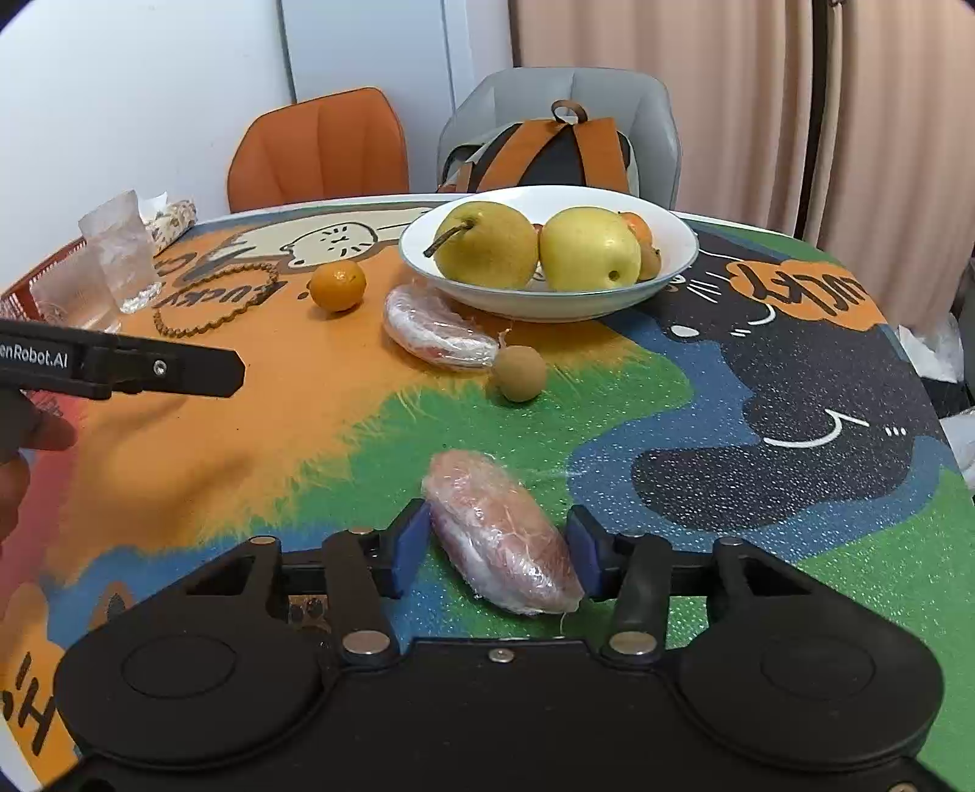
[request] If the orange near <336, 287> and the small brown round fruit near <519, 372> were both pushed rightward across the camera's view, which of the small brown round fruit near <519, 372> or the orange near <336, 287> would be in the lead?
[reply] The small brown round fruit.
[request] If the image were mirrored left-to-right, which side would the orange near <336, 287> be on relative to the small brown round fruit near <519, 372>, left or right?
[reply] Right.
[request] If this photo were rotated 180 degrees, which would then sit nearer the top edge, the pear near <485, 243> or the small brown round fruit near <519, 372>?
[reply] The small brown round fruit.
